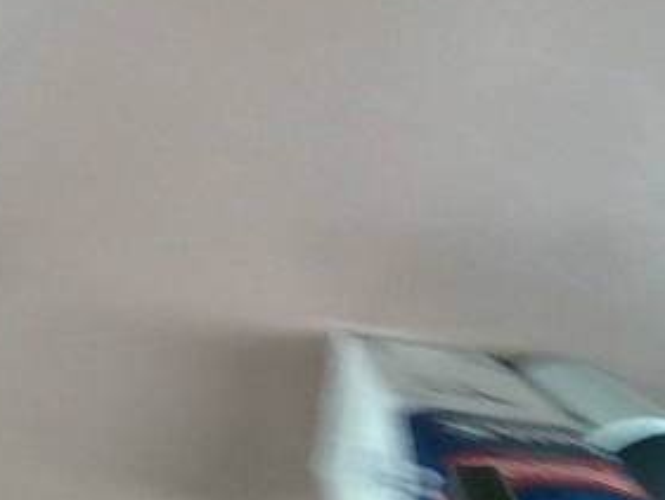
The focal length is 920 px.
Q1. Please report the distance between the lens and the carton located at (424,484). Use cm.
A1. Somewhere near 29.9 cm.

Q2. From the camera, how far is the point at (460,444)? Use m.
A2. Its depth is about 0.309 m.

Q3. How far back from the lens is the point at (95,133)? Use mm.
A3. That's 403 mm.

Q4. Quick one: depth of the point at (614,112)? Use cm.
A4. It's about 44.6 cm away.

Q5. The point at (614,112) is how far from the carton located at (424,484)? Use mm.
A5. 228 mm

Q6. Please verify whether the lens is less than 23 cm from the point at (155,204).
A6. Nope.

